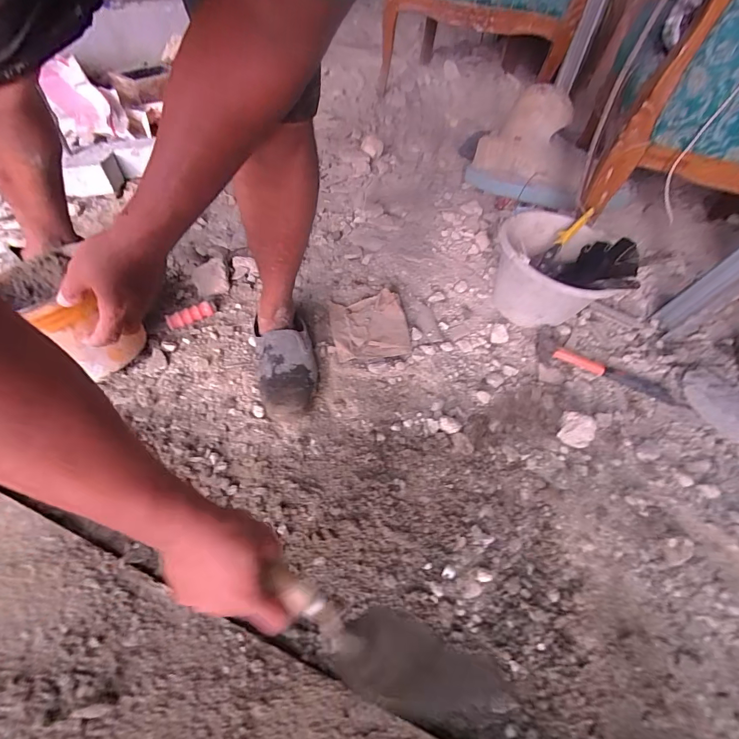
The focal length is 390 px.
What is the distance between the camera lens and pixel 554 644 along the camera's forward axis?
1.571 ft

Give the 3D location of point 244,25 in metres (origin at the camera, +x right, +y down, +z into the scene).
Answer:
(-0.098, -0.270, 0.302)

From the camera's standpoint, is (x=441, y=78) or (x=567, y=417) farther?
(x=441, y=78)

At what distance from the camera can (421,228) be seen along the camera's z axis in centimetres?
104.1

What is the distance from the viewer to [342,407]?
2.232ft

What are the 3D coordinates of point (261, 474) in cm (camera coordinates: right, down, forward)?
(-16.5, 16.0, 58.7)

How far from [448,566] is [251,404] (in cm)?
40.2

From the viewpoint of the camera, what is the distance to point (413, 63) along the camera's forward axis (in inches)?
69.18

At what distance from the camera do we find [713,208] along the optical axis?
117.9 centimetres

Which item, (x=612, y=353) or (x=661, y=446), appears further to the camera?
(x=612, y=353)

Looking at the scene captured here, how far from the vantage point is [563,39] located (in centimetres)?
134.4

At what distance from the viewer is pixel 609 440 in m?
0.661

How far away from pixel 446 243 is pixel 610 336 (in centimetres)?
44.9

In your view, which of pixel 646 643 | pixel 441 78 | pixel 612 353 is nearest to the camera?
pixel 646 643

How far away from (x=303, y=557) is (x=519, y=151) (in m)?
1.134

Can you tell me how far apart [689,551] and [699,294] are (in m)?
0.529

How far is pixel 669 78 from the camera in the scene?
24.54 inches

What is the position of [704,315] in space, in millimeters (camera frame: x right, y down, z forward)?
(675, -108, 776)

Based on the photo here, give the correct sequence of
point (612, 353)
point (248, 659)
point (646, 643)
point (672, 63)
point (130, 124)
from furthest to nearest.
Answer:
point (130, 124)
point (612, 353)
point (672, 63)
point (646, 643)
point (248, 659)

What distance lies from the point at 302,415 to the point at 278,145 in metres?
0.385

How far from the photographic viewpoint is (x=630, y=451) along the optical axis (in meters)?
0.648

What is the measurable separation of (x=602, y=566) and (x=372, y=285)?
66.6cm

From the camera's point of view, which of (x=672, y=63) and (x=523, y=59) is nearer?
(x=672, y=63)
